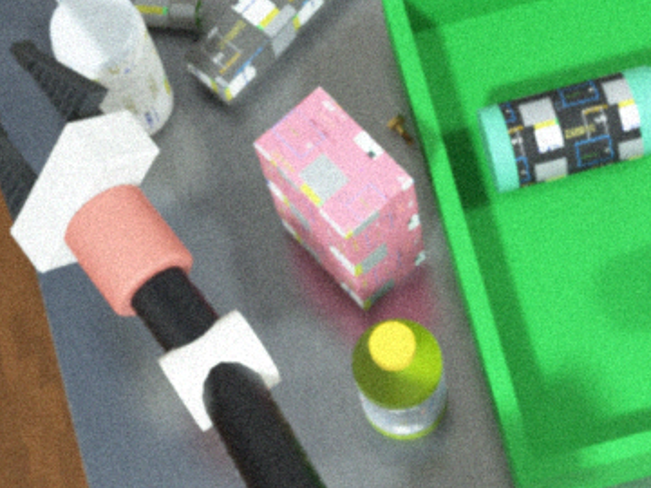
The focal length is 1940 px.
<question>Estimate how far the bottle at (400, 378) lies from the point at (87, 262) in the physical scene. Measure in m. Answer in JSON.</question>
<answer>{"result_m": 0.23}</answer>
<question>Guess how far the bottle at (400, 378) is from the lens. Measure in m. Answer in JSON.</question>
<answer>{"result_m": 1.32}</answer>
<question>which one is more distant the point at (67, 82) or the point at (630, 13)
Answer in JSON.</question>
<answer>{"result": "point at (630, 13)"}</answer>
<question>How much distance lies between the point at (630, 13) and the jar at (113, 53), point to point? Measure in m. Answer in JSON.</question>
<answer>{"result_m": 0.41}</answer>
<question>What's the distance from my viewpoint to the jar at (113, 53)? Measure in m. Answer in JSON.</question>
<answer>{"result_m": 1.39}</answer>
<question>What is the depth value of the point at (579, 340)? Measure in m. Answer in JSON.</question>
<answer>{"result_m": 1.43}</answer>
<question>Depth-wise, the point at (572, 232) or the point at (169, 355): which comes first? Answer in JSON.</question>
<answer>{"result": "point at (169, 355)"}</answer>
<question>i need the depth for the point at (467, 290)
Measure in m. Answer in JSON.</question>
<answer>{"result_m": 1.37}</answer>
